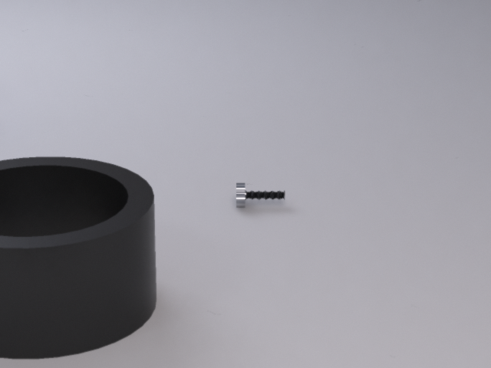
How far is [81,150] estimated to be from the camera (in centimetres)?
77.5

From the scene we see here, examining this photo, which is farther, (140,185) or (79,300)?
(140,185)

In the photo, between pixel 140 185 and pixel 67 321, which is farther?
pixel 140 185

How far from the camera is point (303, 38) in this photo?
974 millimetres

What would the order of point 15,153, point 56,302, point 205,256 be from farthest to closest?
point 15,153 > point 205,256 > point 56,302

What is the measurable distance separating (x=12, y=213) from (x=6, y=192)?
0.035 feet

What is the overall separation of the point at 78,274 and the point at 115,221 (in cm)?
2.8

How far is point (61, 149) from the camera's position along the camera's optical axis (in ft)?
2.55

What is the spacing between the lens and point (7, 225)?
629 mm

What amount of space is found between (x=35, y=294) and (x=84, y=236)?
0.03 metres

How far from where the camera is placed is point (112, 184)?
2.007 feet

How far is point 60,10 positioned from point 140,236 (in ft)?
1.64

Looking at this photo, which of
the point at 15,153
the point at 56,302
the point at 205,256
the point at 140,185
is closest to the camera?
the point at 56,302

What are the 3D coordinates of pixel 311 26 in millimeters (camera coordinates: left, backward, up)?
(-47, -1002, 111)

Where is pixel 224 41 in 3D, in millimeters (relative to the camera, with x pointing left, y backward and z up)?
(14, -969, 97)

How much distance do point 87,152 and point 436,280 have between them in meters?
0.23

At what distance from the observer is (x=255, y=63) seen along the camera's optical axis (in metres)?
0.92

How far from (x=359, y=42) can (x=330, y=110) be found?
141 millimetres

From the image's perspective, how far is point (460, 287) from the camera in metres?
0.62

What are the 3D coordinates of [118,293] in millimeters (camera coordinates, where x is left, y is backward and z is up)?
(50, -568, -43)

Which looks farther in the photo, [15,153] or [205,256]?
[15,153]

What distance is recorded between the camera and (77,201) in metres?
0.63

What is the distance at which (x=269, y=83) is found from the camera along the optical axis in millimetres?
883
